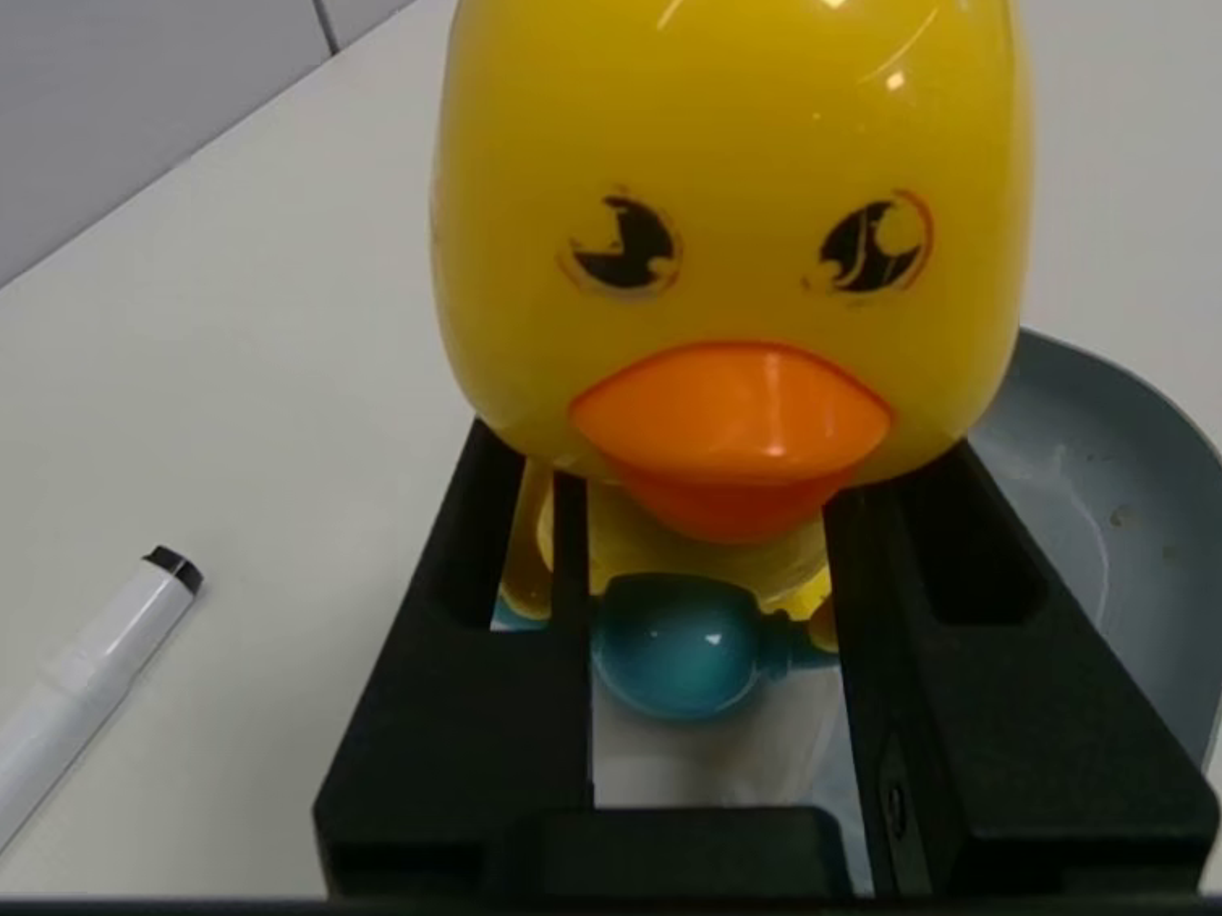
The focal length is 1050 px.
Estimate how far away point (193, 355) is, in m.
0.303
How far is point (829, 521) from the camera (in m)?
0.107
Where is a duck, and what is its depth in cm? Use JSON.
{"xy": [727, 127], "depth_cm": 7.4}
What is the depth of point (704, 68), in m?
0.073
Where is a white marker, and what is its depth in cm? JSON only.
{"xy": [41, 725], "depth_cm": 22.0}
